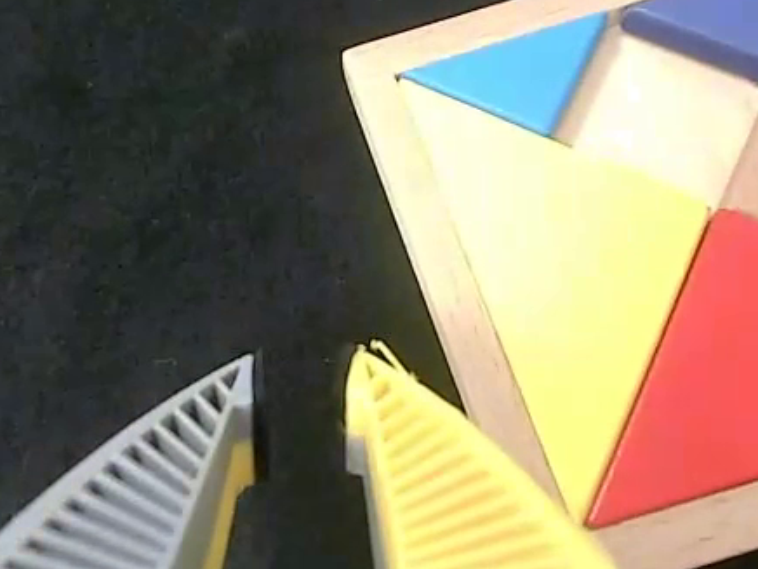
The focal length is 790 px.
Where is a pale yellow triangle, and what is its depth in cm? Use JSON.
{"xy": [578, 244], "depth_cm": 15.9}
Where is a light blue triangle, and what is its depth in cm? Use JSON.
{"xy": [520, 79], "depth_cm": 17.4}
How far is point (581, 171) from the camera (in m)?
0.165
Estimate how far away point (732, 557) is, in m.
0.142
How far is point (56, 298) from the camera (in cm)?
17.1
